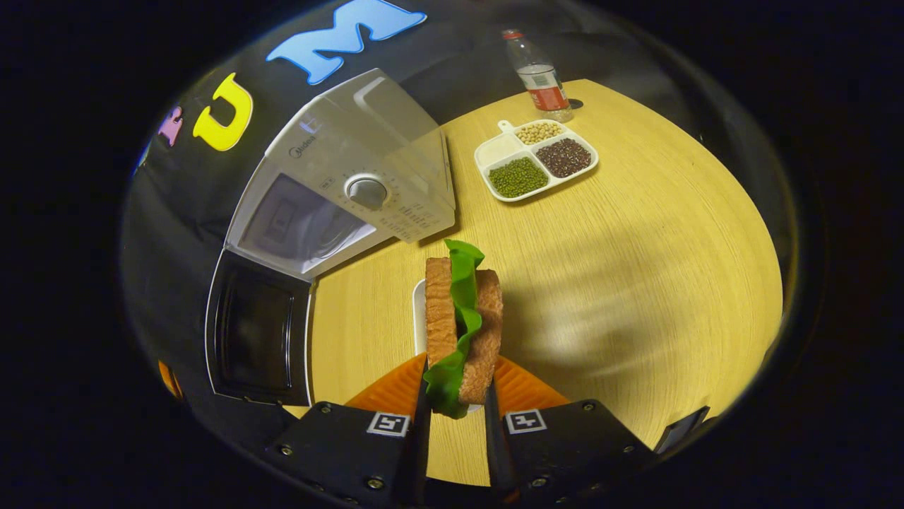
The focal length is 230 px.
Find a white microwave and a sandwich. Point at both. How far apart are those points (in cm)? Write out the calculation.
White microwave: at (349, 184), depth: about 19.0 cm
Sandwich: at (462, 292), depth: about 11.0 cm
Gap across the image: about 14.5 cm
Depth gap = 19.0 - 11.0 = 8.0 cm
Distance = sqrt(gap across the image^2 + depth gap^2) = sqrt(14.5^2 + 8.0^2) = 16.6 cm
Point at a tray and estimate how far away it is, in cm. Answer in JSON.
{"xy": [503, 149], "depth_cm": 29.0}
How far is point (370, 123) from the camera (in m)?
0.171
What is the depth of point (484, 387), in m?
0.096
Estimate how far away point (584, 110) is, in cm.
24.7
